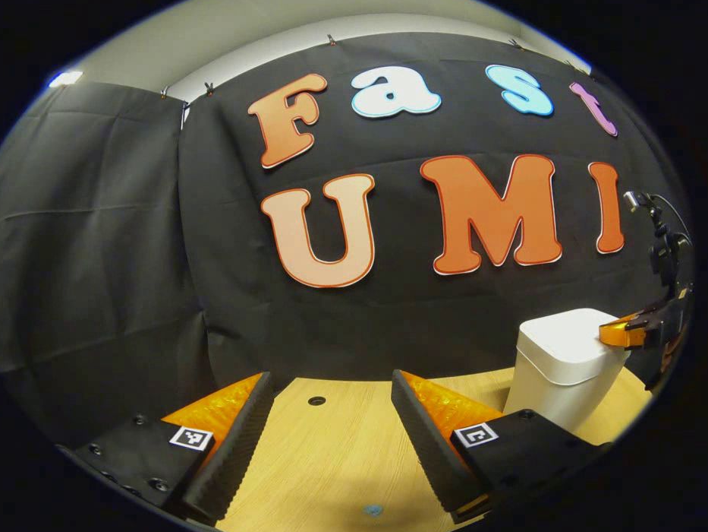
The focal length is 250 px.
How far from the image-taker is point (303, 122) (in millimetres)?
648

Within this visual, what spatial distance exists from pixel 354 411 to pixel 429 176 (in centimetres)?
73.3

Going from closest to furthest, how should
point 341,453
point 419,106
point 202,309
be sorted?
point 341,453 < point 419,106 < point 202,309

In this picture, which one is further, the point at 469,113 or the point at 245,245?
the point at 245,245

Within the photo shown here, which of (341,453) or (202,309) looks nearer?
(341,453)

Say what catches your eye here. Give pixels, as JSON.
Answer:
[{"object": "white garbage bin", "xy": [562, 368]}, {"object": "wooden desktop", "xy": [338, 455]}]

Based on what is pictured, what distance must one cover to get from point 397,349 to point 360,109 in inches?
31.84

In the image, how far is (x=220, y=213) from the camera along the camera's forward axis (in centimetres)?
74.5

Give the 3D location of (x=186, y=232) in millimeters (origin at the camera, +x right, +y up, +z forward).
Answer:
(-605, 141, 725)

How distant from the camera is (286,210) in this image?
702 millimetres

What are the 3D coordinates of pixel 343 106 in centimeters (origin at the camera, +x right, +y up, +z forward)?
(-1.8, 55.6, 59.9)

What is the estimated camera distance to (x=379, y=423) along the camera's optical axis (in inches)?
19.60

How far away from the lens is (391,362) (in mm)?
687

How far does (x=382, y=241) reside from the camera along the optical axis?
644 millimetres

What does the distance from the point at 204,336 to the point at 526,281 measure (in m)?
1.04

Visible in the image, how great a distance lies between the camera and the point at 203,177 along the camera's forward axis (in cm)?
71.2

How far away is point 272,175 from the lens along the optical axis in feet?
2.30

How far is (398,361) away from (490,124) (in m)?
0.84
